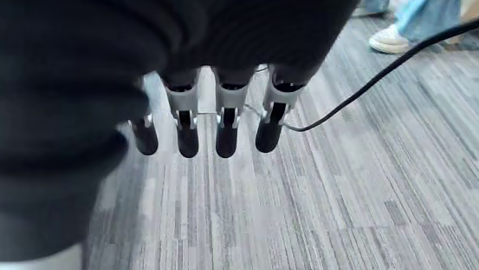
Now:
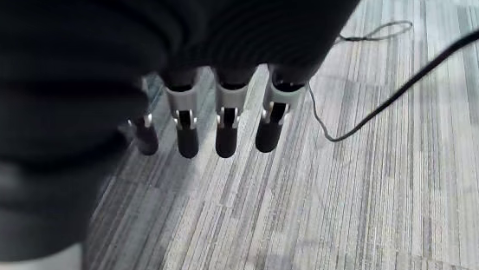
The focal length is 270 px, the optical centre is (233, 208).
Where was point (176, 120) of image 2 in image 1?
on the gripper
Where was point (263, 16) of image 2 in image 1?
on the gripper
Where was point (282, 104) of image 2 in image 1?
on the gripper
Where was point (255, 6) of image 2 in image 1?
on the gripper
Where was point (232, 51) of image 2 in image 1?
on the gripper
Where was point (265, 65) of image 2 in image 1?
on the gripper
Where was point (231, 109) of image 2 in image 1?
on the gripper
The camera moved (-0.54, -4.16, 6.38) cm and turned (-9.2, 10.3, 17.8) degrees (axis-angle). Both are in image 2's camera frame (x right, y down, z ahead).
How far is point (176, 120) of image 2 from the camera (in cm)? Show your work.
In image 1: it moves with the camera, so can't triangulate
Depth ≈ 14.6 cm
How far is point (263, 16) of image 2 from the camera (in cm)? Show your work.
In image 1: it moves with the camera, so can't triangulate
Depth ≈ 6.0 cm
